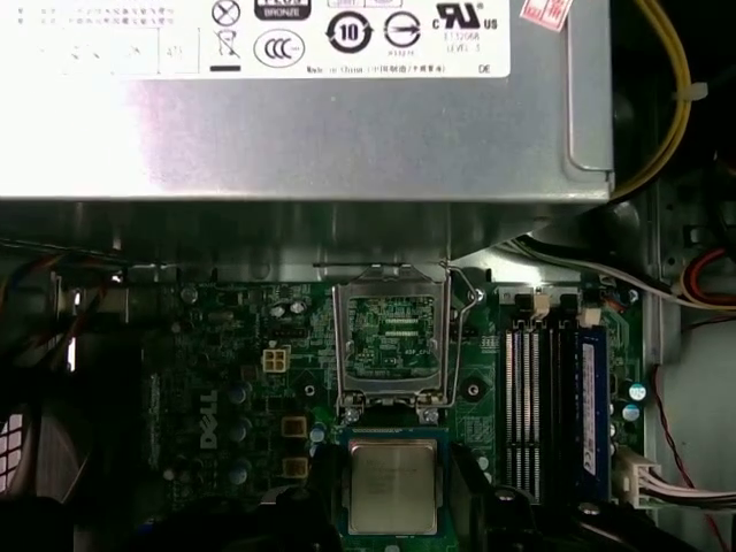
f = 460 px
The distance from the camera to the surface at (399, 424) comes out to 15.5 centimetres.
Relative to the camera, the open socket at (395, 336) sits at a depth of 21.0 centimetres.
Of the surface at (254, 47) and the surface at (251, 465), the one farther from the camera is the surface at (251, 465).
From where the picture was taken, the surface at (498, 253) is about 22.0 centimetres away.
